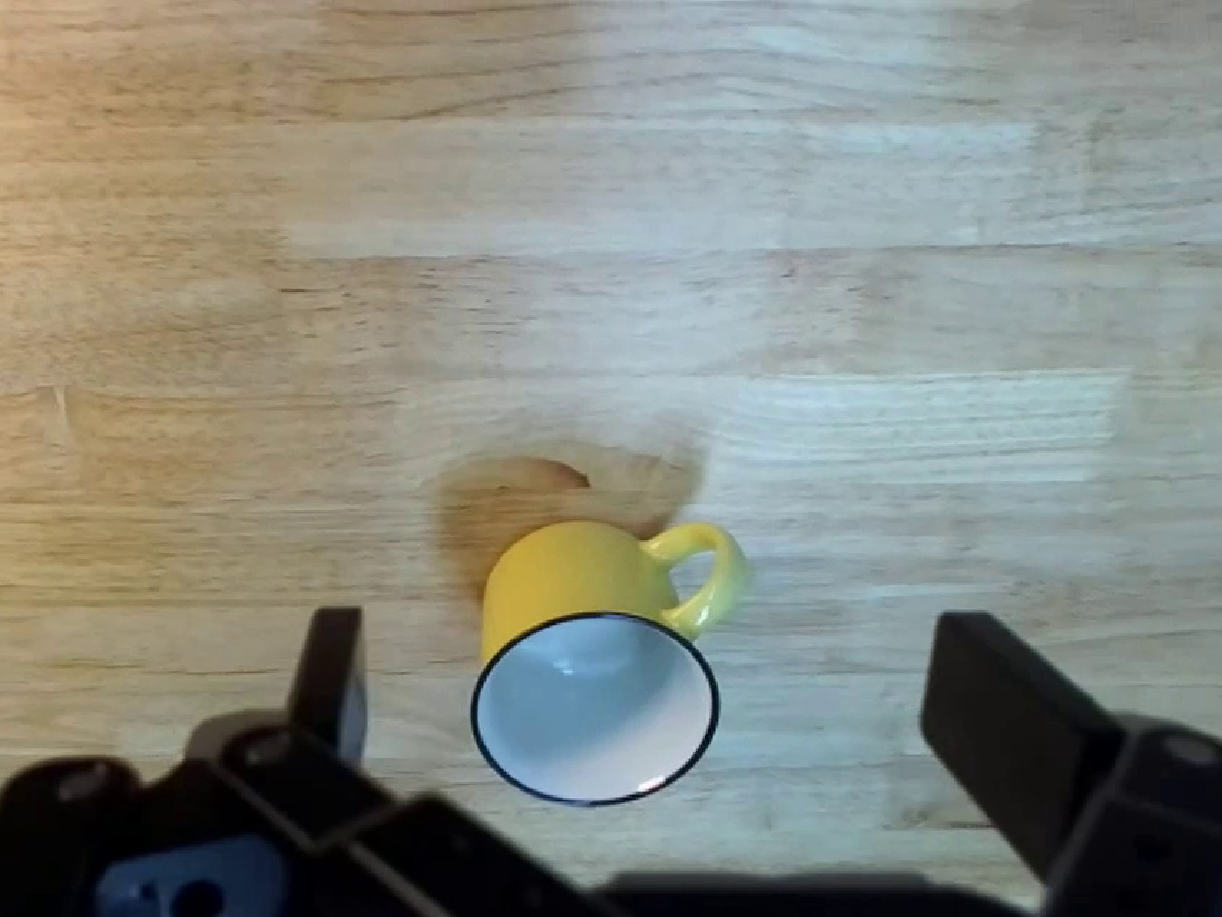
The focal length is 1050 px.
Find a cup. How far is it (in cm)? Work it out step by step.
Position in the image: (593, 707)
Opposite edges: (591, 803), (622, 530)
Apparent span = sqrt((622 - 591)^2 + (803 - 530)^2) = 275 px
Actual span: about 11.4 cm
Distance from the camera = focal length * actual span / apparent span = 1050 * 11.4 / 275 = 43.5 cm
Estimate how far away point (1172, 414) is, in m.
0.438
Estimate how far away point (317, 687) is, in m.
0.131
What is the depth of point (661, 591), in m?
0.415
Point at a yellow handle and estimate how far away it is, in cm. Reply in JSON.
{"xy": [695, 539], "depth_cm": 42.8}
